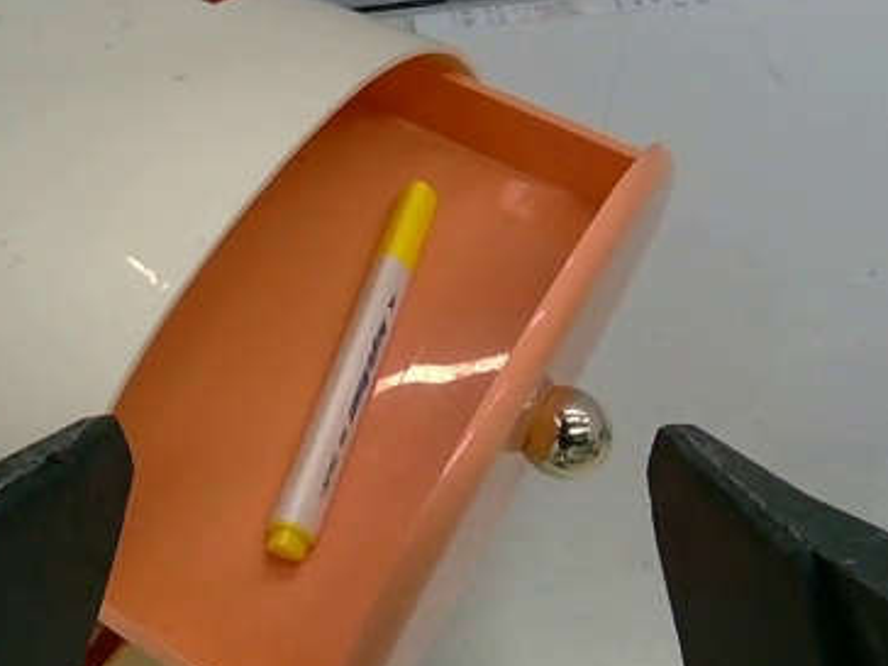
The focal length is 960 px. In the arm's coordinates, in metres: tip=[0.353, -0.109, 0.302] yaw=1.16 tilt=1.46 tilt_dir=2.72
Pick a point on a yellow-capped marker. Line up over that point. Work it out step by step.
Yellow-capped marker: at (357, 364)
Going straight down, the gripper lands at: (385, 568)
Gap right in the picture ≈ -0.010 m
Gap up in the picture ≈ 0.070 m
Picture right, in the arm's axes = (cos(yaw), sin(yaw)) = (cos(1.16), sin(1.16)) = (0.399, 0.917)
Picture up, in the arm's axes = (-sin(yaw), cos(yaw)) = (-0.917, 0.399)
Move = gap right × picture right + gap up × picture up = -0.010 × (0.399, 0.917) + 0.070 × (-0.917, 0.399) = (-0.068, 0.019) m
New position = tip + move = (0.353, -0.109) + (-0.068, 0.019) = (0.285, -0.090) m
Distance to move = √((-0.068)² + 0.019²) = 0.071 m
Lined up before moving (within 0.02 m)? 0.071 ≥ 0.02, so no
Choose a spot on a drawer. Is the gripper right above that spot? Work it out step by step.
Drawer: at (486, 208)
Going straight down, the gripper lands at: (385, 568)
Gap right in the picture ≈ 0.029 m
Gap up in the picture ≈ 0.134 m
Picture right, in the arm's axes = (cos(yaw), sin(yaw)) = (cos(1.16), sin(1.16)) = (0.399, 0.917)
Picture up, in the arm's axes = (-sin(yaw), cos(yaw)) = (-0.917, 0.399)
Move = gap right × picture right + gap up × picture up = 0.029 × (0.399, 0.917) + 0.134 × (-0.917, 0.399) = (-0.111, 0.080) m
New position = tip + move = (0.353, -0.109) + (-0.111, 0.080) = (0.242, -0.029) m
Distance to move = √((-0.111)² + 0.080²) = 0.137 m
Lined up (within 0.02 m)? 0.137 ≥ 0.02, so no
